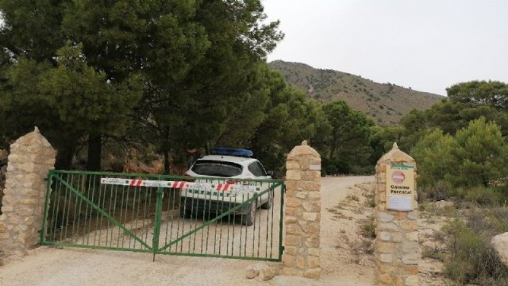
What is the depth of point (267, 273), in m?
5.895
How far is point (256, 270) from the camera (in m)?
5.994
